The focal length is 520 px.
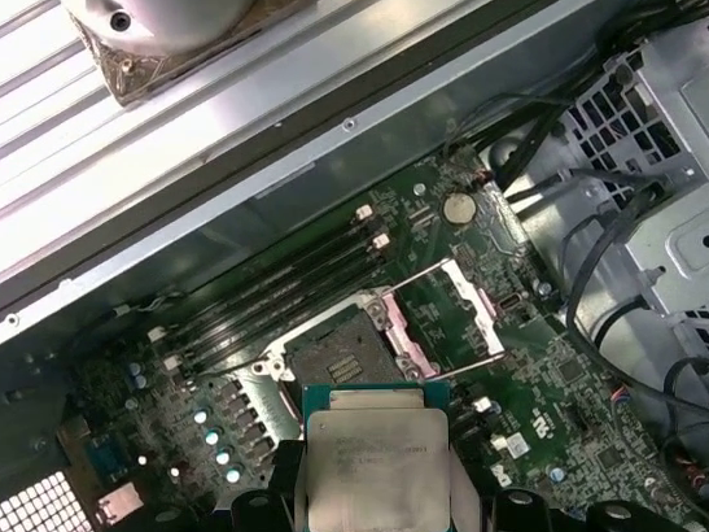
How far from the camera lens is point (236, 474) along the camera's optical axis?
0.312 meters

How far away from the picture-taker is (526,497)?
0.373ft

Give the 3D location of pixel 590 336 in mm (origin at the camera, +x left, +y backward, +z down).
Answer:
(-153, -335, 46)

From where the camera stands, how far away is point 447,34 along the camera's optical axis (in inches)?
7.23

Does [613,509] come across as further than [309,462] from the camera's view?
No

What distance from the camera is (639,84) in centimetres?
25.7

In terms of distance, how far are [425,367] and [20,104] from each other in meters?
0.338

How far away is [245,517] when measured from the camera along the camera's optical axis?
0.344ft

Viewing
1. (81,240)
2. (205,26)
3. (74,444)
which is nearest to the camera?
(81,240)

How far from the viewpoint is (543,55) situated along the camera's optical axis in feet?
0.866

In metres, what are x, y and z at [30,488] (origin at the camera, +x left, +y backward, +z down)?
(0.165, -0.258, 0.113)

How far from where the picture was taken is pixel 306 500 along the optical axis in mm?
153

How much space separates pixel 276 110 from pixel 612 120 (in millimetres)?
214

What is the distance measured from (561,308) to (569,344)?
25mm

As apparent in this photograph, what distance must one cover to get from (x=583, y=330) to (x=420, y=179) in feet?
0.456

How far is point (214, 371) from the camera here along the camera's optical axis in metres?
0.324

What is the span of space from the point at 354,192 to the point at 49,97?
0.234 meters

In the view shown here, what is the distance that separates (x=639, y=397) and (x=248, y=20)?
1.194 ft

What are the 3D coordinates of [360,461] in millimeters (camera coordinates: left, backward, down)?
(-2, -154, 58)

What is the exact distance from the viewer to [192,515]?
0.106 meters

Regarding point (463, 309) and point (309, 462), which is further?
point (463, 309)

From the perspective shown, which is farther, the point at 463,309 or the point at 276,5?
the point at 276,5

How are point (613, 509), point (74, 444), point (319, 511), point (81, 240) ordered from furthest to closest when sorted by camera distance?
point (74, 444) → point (81, 240) → point (319, 511) → point (613, 509)
